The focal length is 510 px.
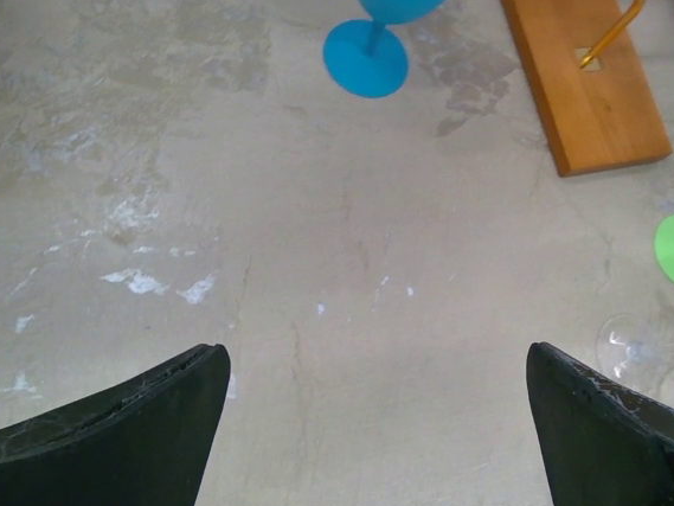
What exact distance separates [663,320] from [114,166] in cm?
47.0

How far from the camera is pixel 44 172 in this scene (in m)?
0.38

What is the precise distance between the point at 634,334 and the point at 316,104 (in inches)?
13.26

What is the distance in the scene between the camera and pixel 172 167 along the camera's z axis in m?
0.39

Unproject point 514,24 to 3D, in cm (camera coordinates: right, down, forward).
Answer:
(16.7, -21.5, 46.6)

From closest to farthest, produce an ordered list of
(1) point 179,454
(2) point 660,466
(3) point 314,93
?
(2) point 660,466, (1) point 179,454, (3) point 314,93

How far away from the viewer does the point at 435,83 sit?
0.45 m

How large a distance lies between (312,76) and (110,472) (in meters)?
0.38

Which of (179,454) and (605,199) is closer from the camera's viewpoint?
(179,454)

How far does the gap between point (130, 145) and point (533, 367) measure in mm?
344

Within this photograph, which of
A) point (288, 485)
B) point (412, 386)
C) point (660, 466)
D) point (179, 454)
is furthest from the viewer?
point (412, 386)

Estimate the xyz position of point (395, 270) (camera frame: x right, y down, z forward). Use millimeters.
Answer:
(47, 14, 398)

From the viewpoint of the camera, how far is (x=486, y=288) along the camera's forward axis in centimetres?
40.6

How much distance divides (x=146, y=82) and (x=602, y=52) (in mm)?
404

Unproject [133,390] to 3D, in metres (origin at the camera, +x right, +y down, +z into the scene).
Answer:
(-0.041, 0.028, 0.108)

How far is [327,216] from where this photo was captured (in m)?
0.40

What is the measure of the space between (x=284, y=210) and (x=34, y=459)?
1.076ft

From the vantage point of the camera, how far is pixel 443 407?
376 mm

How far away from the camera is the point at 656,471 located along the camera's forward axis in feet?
0.22

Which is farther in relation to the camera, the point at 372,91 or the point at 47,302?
the point at 372,91

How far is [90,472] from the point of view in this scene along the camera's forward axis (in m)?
0.09

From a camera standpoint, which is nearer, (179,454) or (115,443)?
(115,443)

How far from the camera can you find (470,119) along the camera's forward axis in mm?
444
